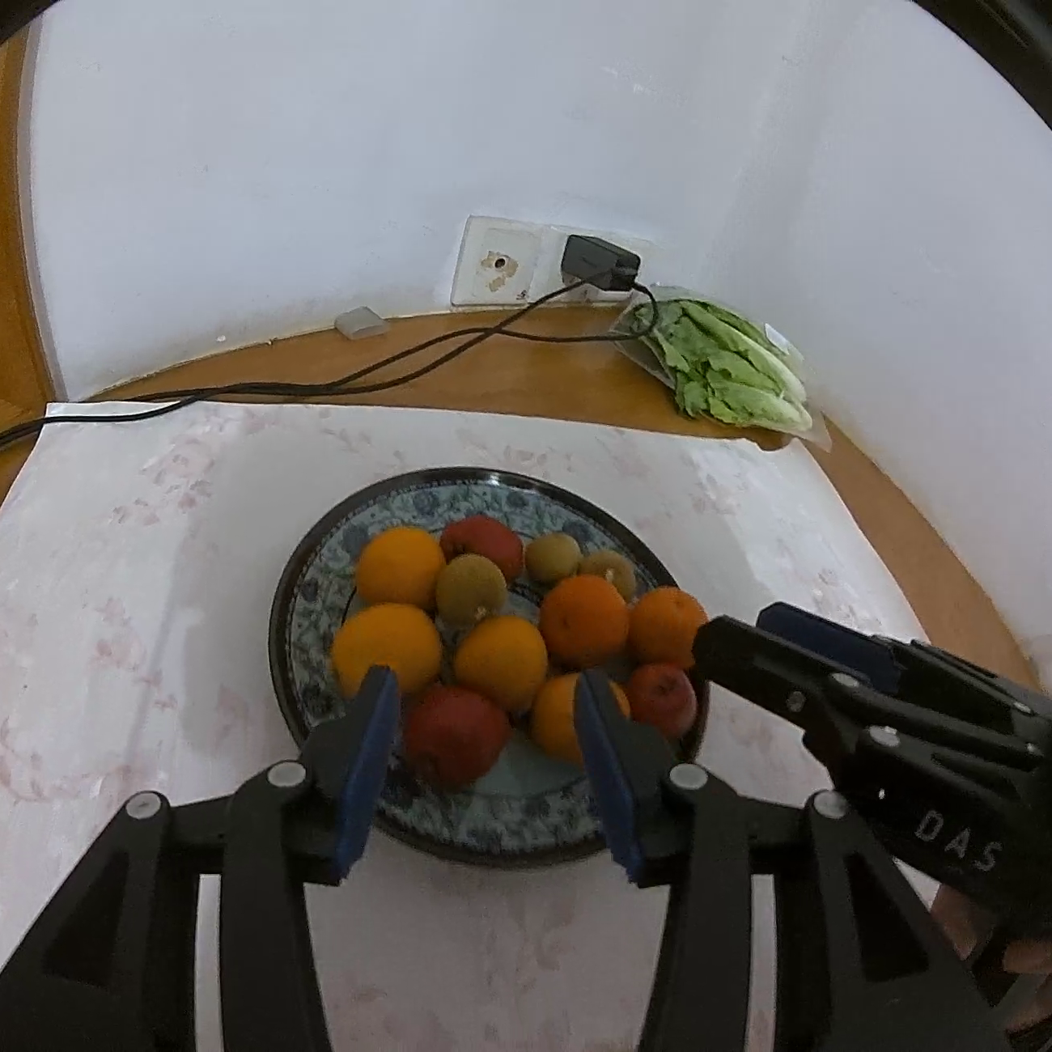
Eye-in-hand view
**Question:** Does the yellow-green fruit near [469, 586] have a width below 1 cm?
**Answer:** No.

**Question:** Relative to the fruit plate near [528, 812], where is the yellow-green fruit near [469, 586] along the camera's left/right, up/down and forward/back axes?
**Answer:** Left 2.0 cm, up 7.6 cm, forward 1.8 cm.

